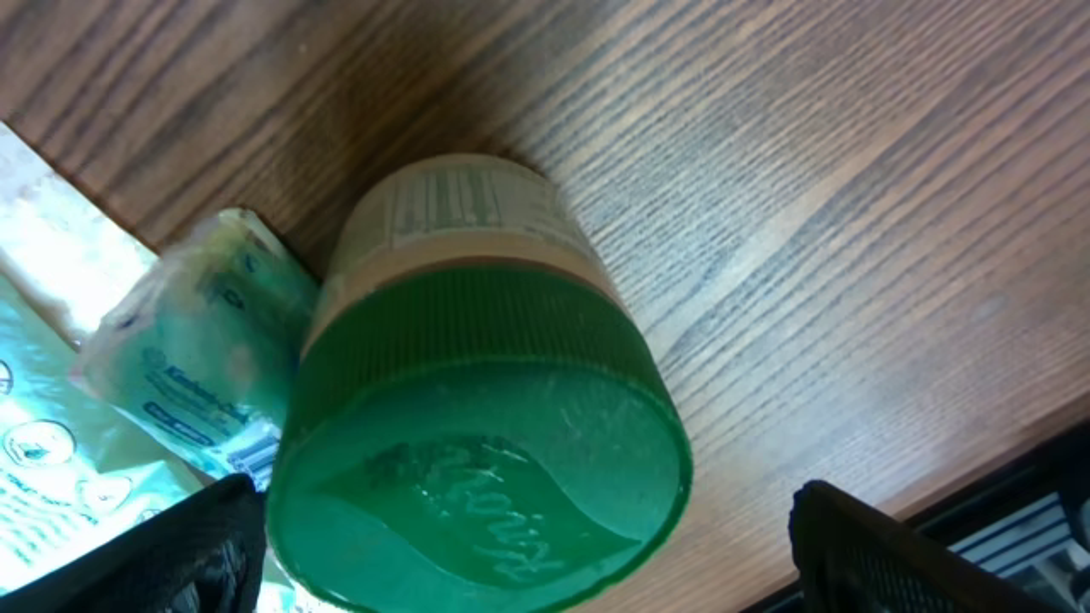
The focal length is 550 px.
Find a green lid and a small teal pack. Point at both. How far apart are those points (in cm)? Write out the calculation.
Green lid: at (482, 477), depth: about 8.1 cm
Small teal pack: at (188, 360), depth: about 9.9 cm
Offset in the image plane: about 5.8 cm
Depth offset = 9.9 - 8.1 = 1.8 cm
Straight-line distance = sqrt(offset in the image plane^2 + depth offset^2) = sqrt(5.8^2 + 1.8^2) = 6.1 cm
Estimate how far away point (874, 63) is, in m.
0.14
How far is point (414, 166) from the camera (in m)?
0.13
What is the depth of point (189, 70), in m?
0.12
